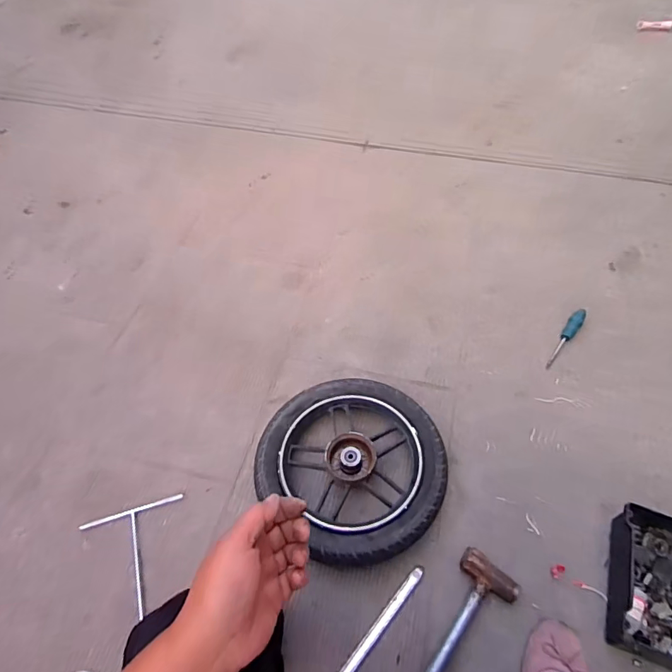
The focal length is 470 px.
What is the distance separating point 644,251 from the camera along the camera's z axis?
1234 millimetres

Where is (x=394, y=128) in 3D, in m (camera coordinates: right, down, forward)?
(0.203, -0.714, 1.616)

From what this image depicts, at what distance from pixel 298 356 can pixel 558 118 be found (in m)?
1.317

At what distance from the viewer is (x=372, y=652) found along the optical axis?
2.434ft

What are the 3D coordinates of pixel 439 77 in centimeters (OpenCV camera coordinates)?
(40.4, -100.8, 182.5)

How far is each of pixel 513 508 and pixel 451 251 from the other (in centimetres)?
65.0

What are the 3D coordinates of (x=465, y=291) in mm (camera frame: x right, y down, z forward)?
(322, -112, 1164)

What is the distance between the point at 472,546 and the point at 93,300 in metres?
0.999

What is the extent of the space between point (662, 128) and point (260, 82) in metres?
1.411

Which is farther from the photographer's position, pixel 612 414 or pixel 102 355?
pixel 102 355

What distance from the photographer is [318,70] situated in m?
1.824

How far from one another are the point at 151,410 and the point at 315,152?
97.9 centimetres

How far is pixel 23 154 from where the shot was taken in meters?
1.538

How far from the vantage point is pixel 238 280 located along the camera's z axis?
119.4cm

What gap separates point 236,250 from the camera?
1263 mm

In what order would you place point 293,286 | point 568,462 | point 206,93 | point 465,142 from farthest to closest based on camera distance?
point 206,93
point 465,142
point 293,286
point 568,462

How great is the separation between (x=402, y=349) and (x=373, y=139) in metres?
0.851

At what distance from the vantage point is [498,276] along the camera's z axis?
3.916 feet

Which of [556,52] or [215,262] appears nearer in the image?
[215,262]

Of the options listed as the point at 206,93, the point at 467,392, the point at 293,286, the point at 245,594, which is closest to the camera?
the point at 245,594

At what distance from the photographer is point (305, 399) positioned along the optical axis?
0.941 metres

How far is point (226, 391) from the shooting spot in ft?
3.334

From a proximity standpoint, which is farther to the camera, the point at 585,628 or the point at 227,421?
the point at 227,421
